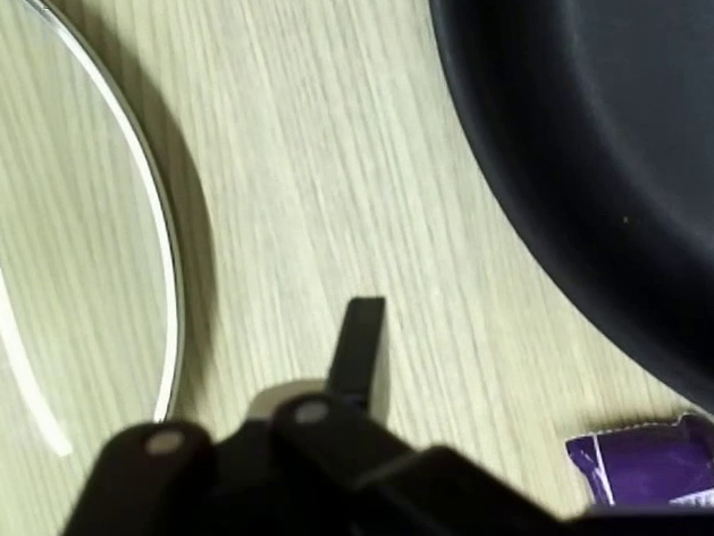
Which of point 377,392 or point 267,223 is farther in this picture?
point 267,223

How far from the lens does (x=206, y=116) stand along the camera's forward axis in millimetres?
301

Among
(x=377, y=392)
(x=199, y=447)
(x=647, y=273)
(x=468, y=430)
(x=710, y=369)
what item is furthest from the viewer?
(x=468, y=430)

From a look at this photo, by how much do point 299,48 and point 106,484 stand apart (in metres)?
0.207

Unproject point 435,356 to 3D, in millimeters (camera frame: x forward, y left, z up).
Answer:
(286, -27, -30)

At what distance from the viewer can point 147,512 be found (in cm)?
9.9

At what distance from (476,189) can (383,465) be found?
7.19 inches

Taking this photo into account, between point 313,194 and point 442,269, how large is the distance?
52mm

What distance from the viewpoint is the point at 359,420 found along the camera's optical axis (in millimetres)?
115

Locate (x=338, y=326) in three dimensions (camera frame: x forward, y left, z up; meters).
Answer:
(0.296, 0.006, -0.020)

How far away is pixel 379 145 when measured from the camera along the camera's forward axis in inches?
11.05

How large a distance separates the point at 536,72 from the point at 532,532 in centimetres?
17.9

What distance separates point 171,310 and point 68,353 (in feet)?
0.179

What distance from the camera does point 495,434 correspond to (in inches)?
11.13

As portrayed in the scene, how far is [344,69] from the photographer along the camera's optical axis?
0.920ft

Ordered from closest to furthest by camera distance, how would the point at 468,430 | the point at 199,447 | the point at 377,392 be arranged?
the point at 199,447
the point at 377,392
the point at 468,430

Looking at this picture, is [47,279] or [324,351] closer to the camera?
[324,351]

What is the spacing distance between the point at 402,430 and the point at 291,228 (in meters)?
0.081

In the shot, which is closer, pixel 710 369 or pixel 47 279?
pixel 710 369

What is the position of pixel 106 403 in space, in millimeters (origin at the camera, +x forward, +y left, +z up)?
(334, 95, -52)

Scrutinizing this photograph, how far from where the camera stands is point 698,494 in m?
0.250

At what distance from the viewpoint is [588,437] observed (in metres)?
0.265

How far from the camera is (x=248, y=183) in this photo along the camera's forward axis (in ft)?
0.983
